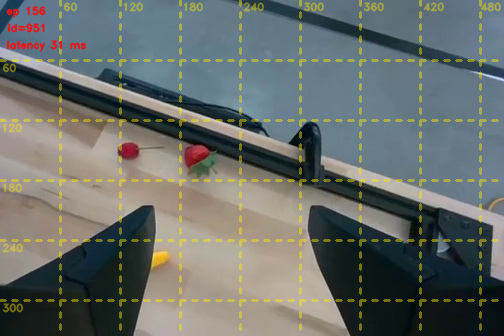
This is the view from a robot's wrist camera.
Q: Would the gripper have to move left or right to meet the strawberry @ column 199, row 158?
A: left
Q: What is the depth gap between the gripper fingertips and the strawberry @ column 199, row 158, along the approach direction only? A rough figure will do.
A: 9 inches
